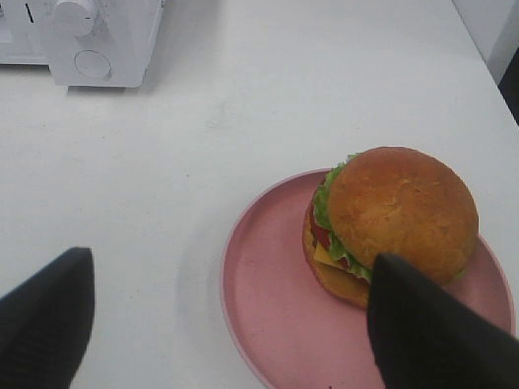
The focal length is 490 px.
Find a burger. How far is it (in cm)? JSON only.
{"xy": [393, 226], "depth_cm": 31.0}
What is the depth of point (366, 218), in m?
0.318
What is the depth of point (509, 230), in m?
0.422
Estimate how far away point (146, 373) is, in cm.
34.3
